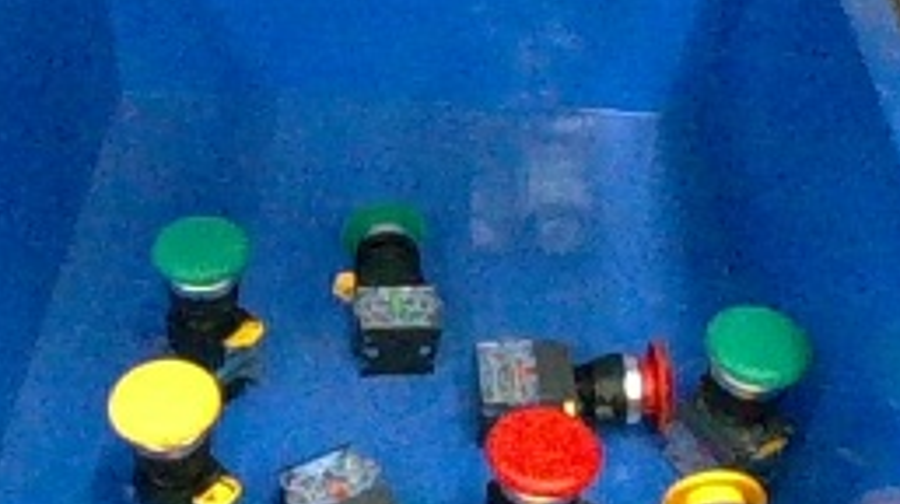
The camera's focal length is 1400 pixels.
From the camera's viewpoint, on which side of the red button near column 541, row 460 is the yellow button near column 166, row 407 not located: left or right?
Right.
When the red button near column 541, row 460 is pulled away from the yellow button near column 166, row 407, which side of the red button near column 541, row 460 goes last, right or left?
Left.
